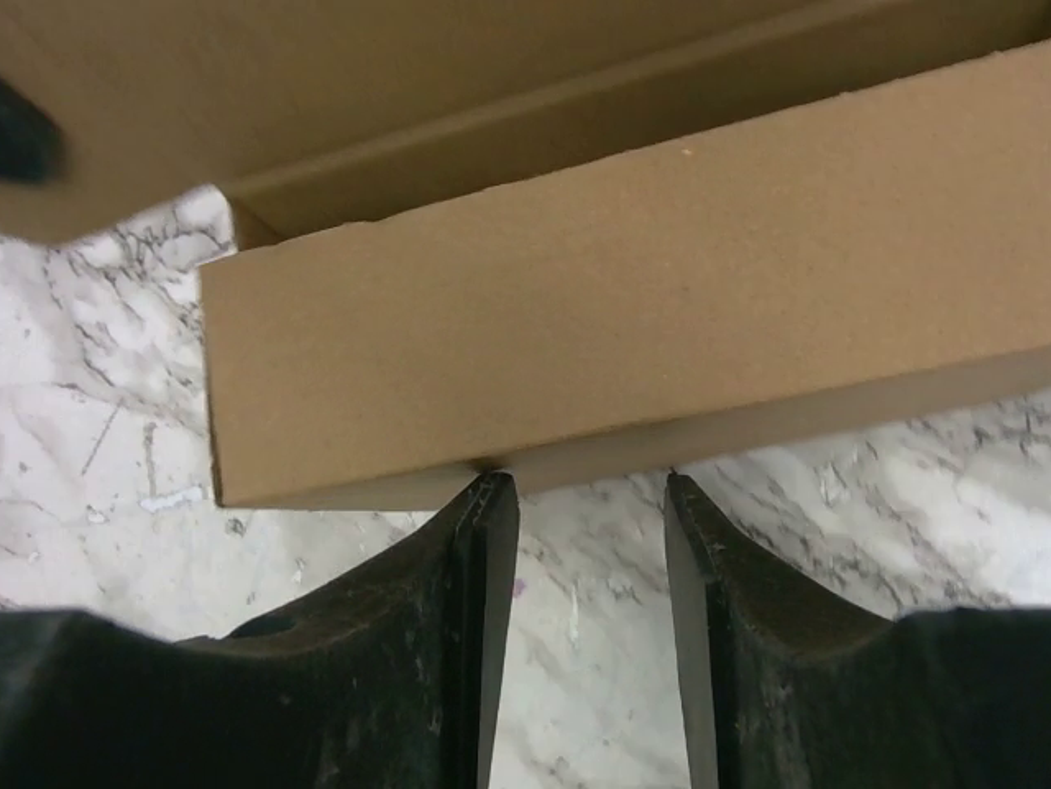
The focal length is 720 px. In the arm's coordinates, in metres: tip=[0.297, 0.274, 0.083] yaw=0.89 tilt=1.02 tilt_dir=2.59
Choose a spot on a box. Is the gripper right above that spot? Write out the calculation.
Box: pixel (775, 221)
Going straight down, the gripper lands at: (643, 491)
Offset right in the picture ≈ 0.040 m
Offset up in the picture ≈ 0.043 m
Picture right, in the arm's axes = (cos(yaw), sin(yaw)) = (cos(0.89), sin(0.89)) = (0.629, 0.777)
Picture up, in the arm's axes = (-sin(yaw), cos(yaw)) = (-0.777, 0.629)
Move = offset right × picture right + offset up × picture up = 0.040 × (0.629, 0.777) + 0.043 × (-0.777, 0.629) = (-0.008, 0.058) m
Target = tip + move = (0.297, 0.274) + (-0.008, 0.058) = (0.289, 0.332) m
Distance to move = √((-0.008)² + 0.058²) = 0.059 m
Lined up (within 0.02 m)? 0.059 ≥ 0.02, so no
